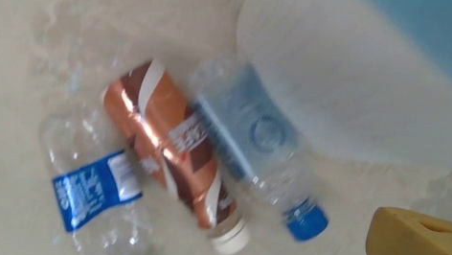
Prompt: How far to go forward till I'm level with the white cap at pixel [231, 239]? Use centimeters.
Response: 14.0 centimeters.

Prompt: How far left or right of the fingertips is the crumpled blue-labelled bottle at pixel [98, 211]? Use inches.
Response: 2.5 inches to the left.

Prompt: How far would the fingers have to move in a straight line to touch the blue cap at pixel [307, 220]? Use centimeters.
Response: 23.2 centimeters.

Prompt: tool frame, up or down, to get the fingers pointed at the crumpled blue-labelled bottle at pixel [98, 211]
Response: Down.

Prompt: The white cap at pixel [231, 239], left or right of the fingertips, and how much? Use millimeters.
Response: 40 millimeters to the right.

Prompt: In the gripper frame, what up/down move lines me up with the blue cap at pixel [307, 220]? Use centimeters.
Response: 15.0 centimeters down.

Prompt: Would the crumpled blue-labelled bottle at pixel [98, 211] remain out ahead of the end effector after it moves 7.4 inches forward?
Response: No.

